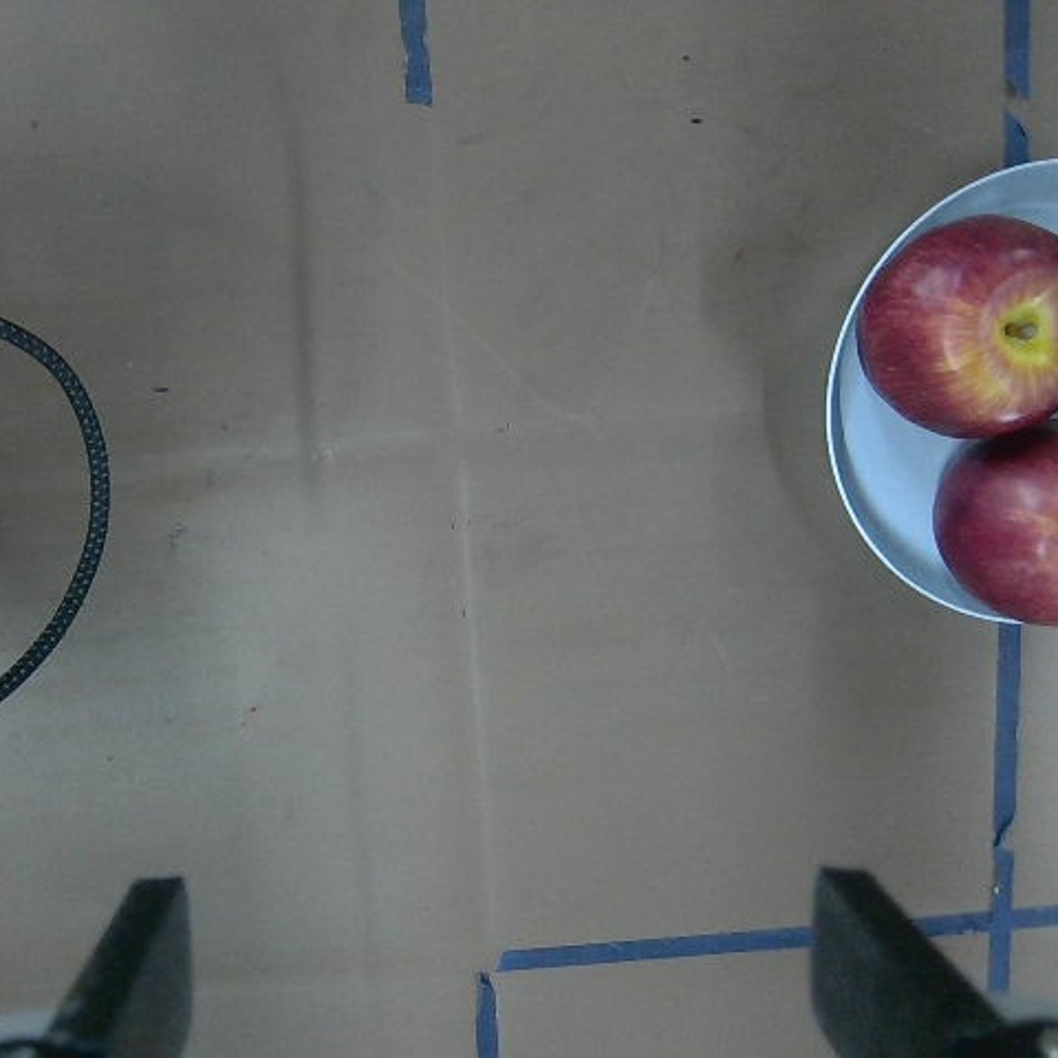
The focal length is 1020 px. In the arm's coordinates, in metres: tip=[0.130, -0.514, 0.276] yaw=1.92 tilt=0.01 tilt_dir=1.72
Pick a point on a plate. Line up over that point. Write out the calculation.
Plate: pixel (887, 461)
Where the gripper would land: (445, 599)
Error right in the picture: about 0.182 m
Error up in the picture: about 0.055 m
Picture right, in the arm's axes = (cos(yaw), sin(yaw)) = (cos(1.92), sin(1.92)) = (-0.342, 0.940)
Picture up, in the arm's axes = (-sin(yaw), cos(yaw)) = (-0.940, -0.342)
Move = error right * picture right + error up * picture up = 0.182 * (-0.342, 0.940) + 0.055 * (-0.940, -0.342) = (-0.114, 0.152) m
New position = tip + move = (0.130, -0.514) + (-0.114, 0.152) = (0.016, -0.362) m
Length of the move = sqrt((-0.114)^2 + 0.152^2) = 0.190 m
Lined up before the move (within 0.02 m)? 0.190 >= 0.02, so no
